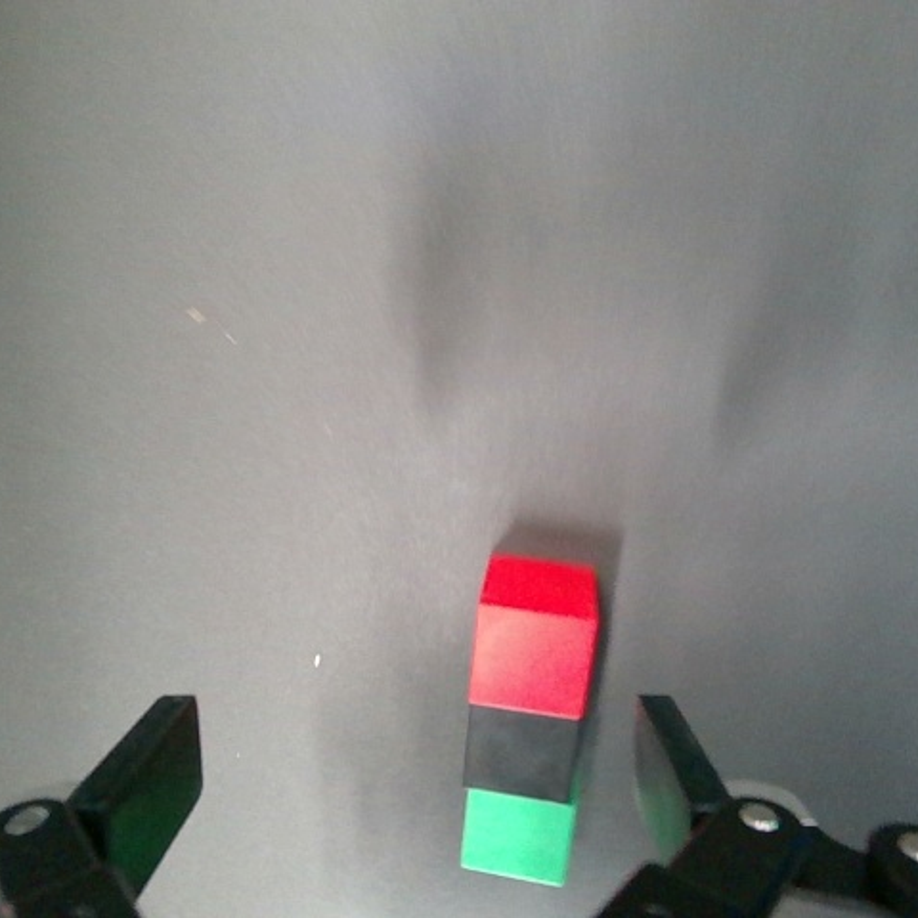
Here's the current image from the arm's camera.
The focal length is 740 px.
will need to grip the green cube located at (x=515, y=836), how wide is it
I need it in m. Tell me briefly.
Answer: Just about 0.034 metres.
